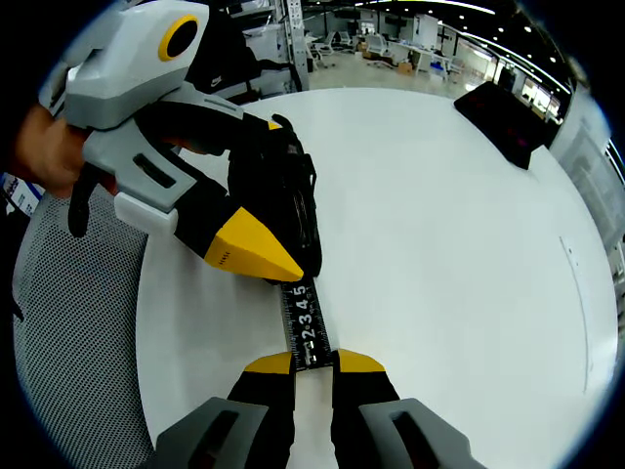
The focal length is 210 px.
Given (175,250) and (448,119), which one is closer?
(175,250)

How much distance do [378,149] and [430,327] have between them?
7.94 inches

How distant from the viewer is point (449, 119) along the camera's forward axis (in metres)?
0.269

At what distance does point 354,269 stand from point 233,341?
106mm

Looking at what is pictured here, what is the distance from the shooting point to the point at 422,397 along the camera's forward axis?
0.104 metres

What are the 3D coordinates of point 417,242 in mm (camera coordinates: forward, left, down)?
(161, -87, -5)

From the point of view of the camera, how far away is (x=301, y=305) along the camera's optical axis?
0.394 feet

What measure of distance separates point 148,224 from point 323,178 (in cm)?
16.6

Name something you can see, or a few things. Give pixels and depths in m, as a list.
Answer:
- blade [305,317]: 0.116 m
- case [294,205]: 0.113 m

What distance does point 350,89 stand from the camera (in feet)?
1.098

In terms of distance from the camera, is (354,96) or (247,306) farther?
(354,96)

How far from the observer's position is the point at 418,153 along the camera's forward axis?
216 millimetres

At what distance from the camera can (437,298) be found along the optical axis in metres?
0.138

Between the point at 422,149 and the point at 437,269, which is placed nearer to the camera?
the point at 437,269

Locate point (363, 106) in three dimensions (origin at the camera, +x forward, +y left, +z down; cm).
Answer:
(28.6, -8.4, -24.4)

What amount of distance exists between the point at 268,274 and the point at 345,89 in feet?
1.392

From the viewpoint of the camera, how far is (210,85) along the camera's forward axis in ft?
2.013

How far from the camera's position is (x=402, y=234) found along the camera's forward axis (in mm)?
166
